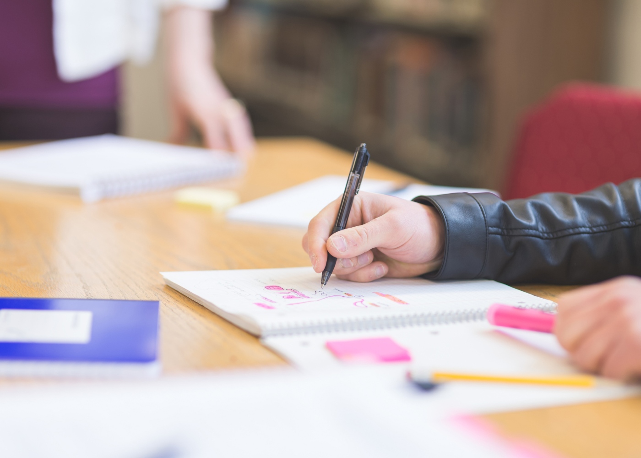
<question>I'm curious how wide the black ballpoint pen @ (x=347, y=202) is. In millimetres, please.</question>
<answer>9 mm.</answer>
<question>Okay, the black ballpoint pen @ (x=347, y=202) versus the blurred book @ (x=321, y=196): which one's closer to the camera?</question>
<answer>The black ballpoint pen.</answer>
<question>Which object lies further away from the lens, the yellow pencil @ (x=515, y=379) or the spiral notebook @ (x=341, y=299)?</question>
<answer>The spiral notebook.</answer>
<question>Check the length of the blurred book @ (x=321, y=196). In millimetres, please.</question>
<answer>329 mm.</answer>
